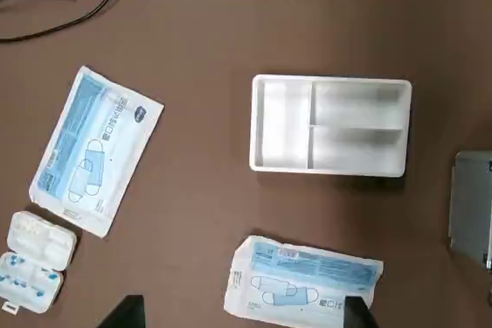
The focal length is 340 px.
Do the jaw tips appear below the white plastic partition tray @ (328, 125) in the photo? Yes.
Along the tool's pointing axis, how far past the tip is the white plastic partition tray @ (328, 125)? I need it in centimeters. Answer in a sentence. Moving straight along its axis, the tool tip reaches the level of the white plastic partition tray @ (328, 125) after 39.9 centimeters.
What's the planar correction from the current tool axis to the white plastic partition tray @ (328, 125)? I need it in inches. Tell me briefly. You'd move 4.0 inches to the right and 4.1 inches up.
